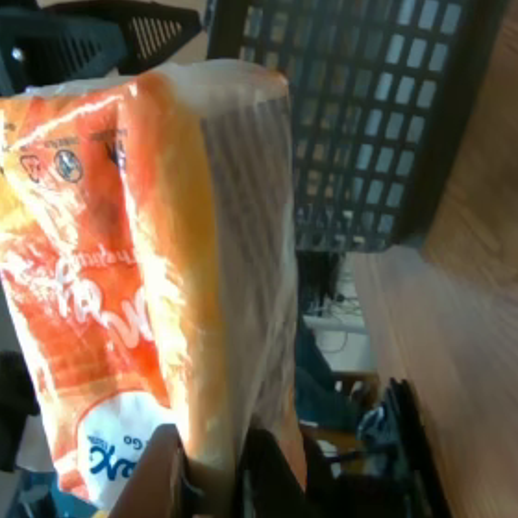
The breadth of the crinkled orange plastic packet is about 2.0 in.
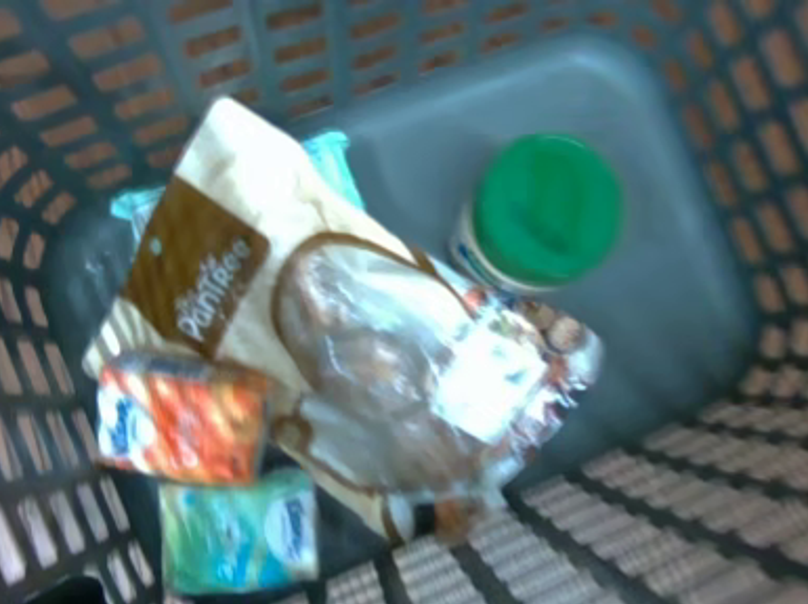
The breadth of the pale green packet at <240, 537> is about 2.0 in.
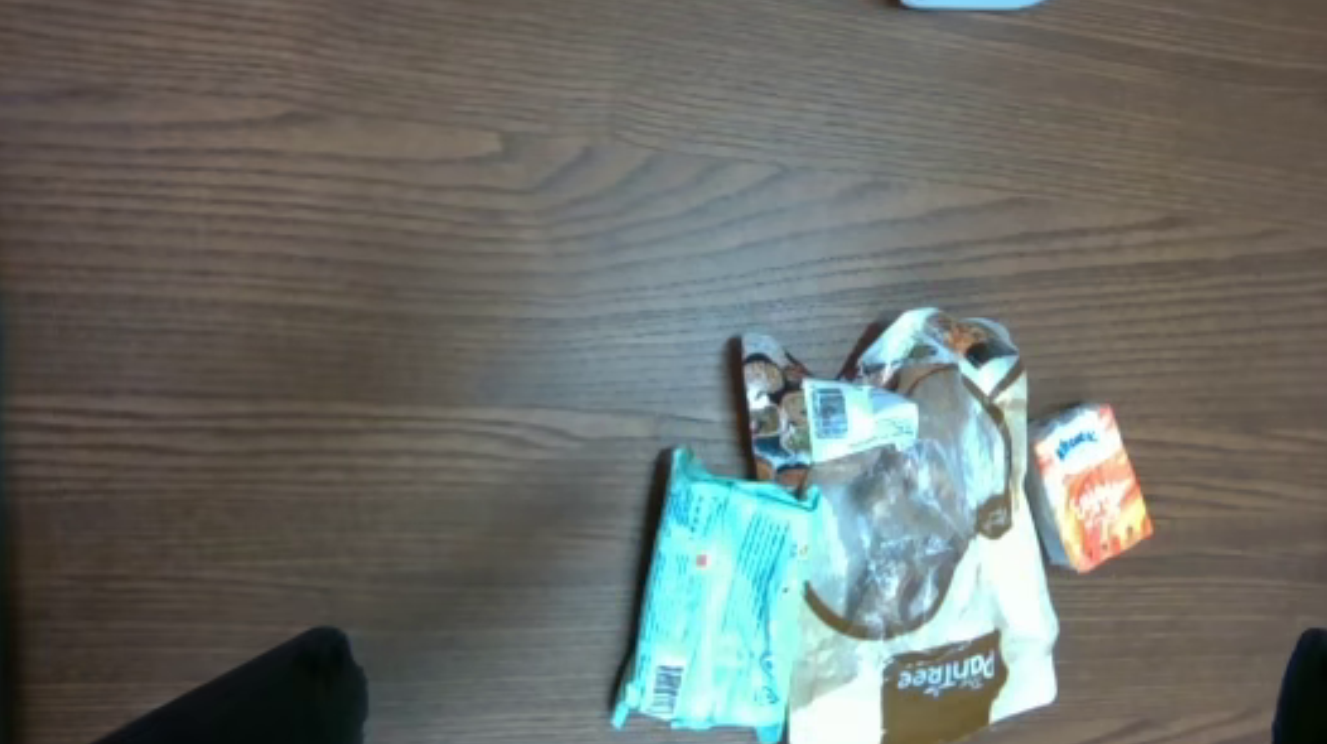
The breadth of the small orange box is about 2.2 in.
